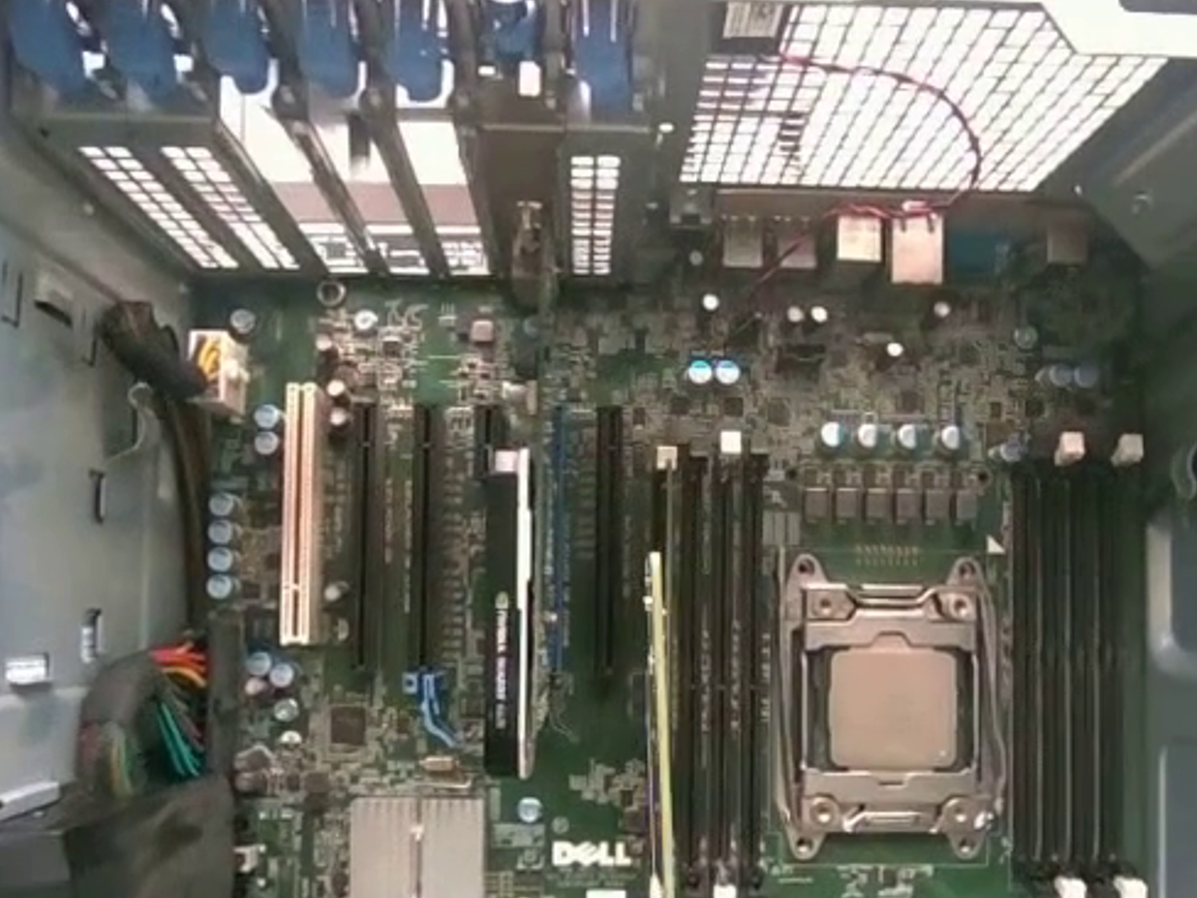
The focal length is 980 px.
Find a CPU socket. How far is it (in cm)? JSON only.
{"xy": [889, 705], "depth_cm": 32.5}
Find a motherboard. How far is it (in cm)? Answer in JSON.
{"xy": [452, 477], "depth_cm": 33.0}
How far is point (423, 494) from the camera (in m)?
0.32
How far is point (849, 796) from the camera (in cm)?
32.4
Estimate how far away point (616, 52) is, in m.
0.21
